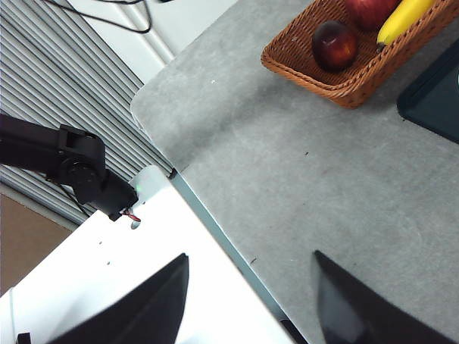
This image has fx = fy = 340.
In gripper coordinates, the offset from the fingertips to the yellow banana is 7.9 inches right, 4.2 inches up and 14.3 inches forward.
The dark tray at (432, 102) lies roughly 14.7 inches from the fingertips.
